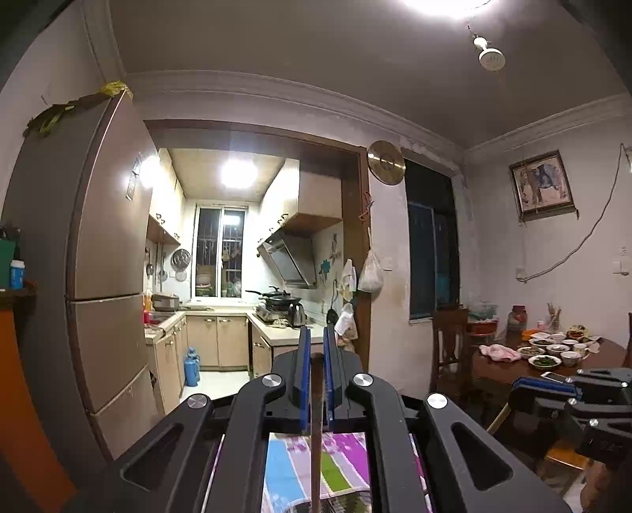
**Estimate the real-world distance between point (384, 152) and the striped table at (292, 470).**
1.89 m.

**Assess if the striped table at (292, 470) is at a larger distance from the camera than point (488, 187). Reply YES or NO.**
NO.

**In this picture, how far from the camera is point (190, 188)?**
2.71 m.

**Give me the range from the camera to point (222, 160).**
2.14 m.

